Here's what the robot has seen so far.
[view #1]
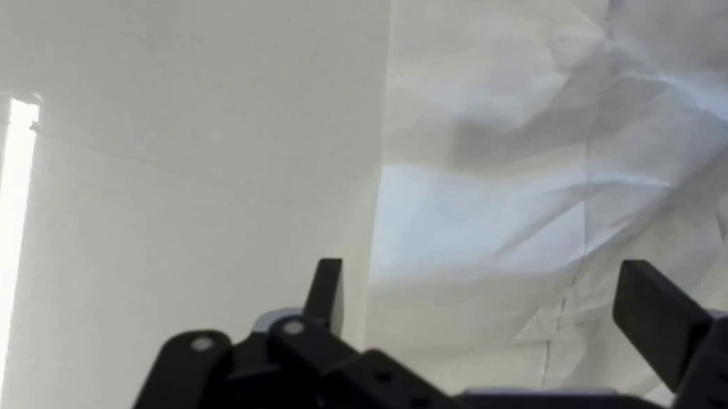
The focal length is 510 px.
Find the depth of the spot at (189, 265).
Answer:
~22.2 cm.
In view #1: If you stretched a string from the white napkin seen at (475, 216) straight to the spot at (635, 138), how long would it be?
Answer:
~7.3 cm.
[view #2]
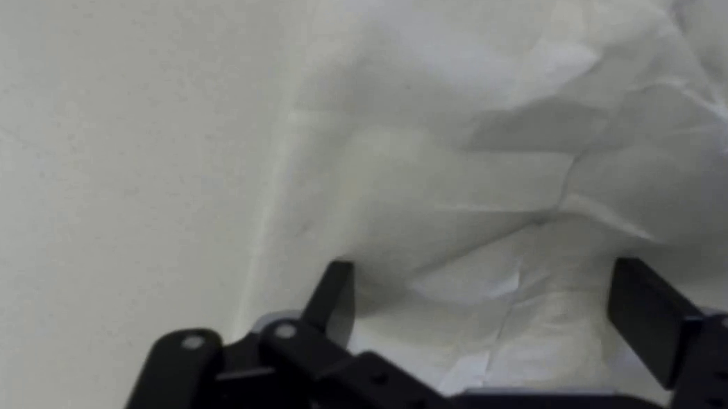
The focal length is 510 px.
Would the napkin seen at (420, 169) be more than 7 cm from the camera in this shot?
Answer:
Yes.
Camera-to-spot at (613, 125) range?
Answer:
~14.3 cm.
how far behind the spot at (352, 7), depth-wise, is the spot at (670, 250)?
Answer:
~2.7 cm.
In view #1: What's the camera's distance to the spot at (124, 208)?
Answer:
~21.3 cm.
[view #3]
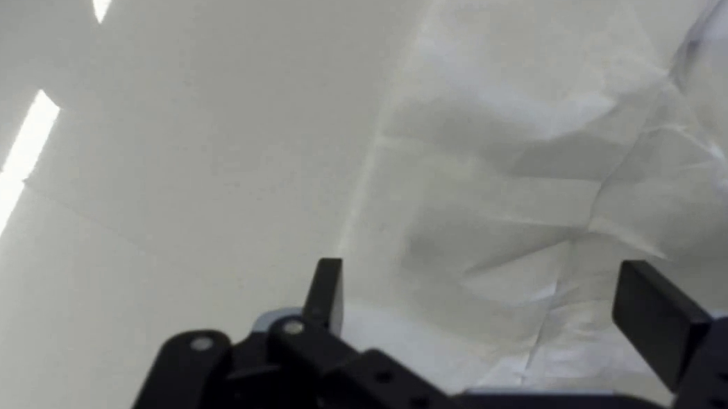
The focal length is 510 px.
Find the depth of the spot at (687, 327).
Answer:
~12.1 cm.
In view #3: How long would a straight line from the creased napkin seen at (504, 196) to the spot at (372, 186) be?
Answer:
~4.9 cm.
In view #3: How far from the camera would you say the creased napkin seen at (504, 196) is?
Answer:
~18.6 cm.
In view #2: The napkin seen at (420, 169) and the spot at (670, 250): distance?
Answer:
~8.6 cm.
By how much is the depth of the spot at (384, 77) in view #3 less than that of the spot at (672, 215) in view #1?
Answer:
3.7 cm.
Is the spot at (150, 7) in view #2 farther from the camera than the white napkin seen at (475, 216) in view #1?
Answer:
No.
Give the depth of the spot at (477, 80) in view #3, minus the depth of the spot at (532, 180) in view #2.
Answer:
3.3 cm.
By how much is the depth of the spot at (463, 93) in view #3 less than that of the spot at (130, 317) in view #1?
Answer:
4.6 cm.
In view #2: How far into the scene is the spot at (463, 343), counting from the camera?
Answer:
~16.5 cm.
